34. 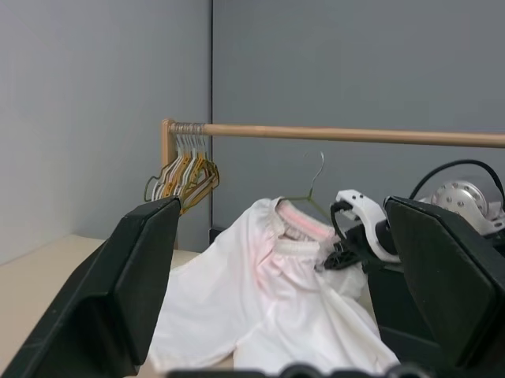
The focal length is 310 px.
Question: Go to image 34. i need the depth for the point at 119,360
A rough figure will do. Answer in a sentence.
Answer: That's 3 in.

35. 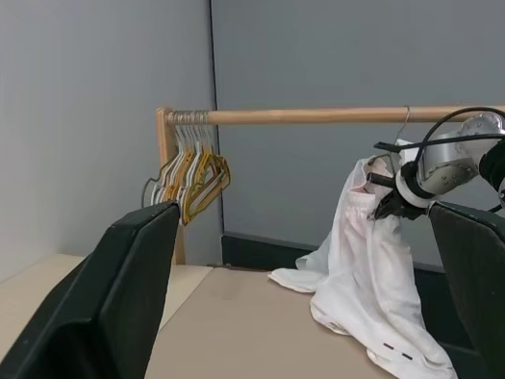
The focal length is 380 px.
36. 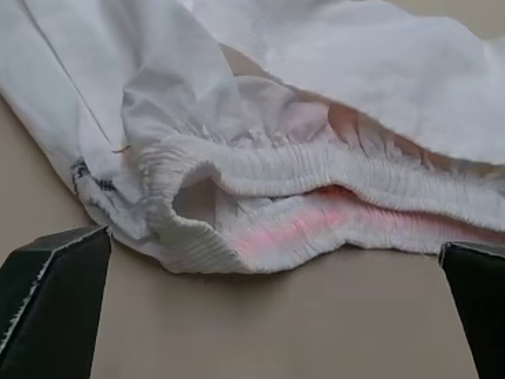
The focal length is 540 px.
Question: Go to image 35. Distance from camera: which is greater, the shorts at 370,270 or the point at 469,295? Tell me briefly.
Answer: the shorts at 370,270

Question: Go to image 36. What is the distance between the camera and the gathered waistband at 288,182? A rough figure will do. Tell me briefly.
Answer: 10 in.

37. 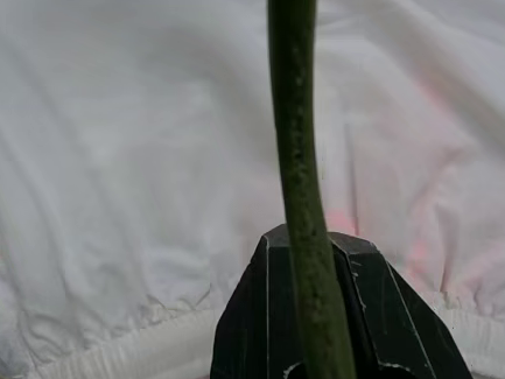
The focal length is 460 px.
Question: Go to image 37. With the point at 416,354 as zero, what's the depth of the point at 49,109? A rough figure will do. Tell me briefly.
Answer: Around 6 in, I think.

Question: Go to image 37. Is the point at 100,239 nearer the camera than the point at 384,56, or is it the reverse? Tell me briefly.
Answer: The point at 100,239, by the look of it.

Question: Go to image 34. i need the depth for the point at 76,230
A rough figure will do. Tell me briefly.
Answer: Roughly 33 in.

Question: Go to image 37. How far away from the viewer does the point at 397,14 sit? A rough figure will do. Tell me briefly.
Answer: Close to 11 in.

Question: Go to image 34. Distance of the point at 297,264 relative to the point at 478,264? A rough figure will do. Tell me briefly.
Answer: Roughly 18 in in a straight line.

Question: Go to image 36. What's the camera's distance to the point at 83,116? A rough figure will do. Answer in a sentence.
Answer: The depth is 9 in.

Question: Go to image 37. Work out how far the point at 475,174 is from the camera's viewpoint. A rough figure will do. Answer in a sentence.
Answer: It's about 9 in away.

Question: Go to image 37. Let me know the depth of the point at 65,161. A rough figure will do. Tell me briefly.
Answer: Estimated at 8 in.

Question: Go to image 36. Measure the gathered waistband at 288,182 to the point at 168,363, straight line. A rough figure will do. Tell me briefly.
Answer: Best guess: 4 in.

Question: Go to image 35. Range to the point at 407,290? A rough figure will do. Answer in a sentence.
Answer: It's roughly 21 in from the lens.

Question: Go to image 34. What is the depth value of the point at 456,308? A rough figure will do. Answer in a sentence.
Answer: I'd estimate 3 in.

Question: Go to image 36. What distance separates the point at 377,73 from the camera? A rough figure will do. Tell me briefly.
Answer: Around 13 in.

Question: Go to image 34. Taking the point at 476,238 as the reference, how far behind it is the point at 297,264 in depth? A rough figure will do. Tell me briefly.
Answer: 17 in.

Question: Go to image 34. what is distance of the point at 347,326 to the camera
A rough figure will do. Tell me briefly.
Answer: Around 16 in.

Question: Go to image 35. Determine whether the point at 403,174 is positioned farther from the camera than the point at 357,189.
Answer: no

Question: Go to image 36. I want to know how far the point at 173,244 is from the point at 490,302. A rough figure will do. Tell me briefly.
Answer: Roughly 5 in in a straight line.

